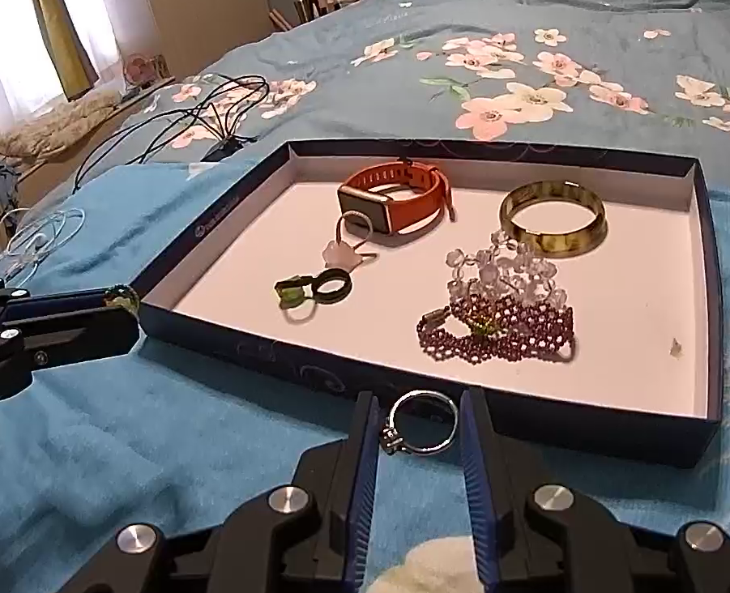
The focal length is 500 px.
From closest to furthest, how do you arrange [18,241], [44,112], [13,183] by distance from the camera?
[18,241], [13,183], [44,112]

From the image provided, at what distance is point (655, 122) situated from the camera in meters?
0.494

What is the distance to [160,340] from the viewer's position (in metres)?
0.281

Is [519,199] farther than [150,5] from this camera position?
No

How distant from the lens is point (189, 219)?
0.384m

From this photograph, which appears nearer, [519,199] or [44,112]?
[519,199]

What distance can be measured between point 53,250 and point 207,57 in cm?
246.9

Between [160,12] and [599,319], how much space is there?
266.9 cm

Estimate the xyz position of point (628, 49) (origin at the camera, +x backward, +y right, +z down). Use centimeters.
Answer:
(-75.5, 48.4, -46.8)

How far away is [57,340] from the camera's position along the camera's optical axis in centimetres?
14.8

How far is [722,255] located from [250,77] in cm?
111.8

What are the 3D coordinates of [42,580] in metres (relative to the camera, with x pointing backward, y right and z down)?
(-0.171, -0.157, 0.134)

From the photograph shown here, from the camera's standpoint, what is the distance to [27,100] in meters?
1.965

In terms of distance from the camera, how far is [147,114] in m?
1.054

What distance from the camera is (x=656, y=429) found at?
14.1cm

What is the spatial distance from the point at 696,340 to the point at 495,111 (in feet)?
1.373

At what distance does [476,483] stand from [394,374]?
3.73 inches

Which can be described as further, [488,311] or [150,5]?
[150,5]

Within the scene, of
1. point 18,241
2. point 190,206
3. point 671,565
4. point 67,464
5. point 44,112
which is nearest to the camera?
point 671,565

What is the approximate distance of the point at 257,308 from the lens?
28.0cm

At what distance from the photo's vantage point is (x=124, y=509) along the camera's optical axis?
0.196 meters

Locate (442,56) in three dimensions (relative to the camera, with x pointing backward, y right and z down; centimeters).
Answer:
(-67.1, 10.9, -35.6)

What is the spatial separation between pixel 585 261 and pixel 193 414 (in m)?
0.215
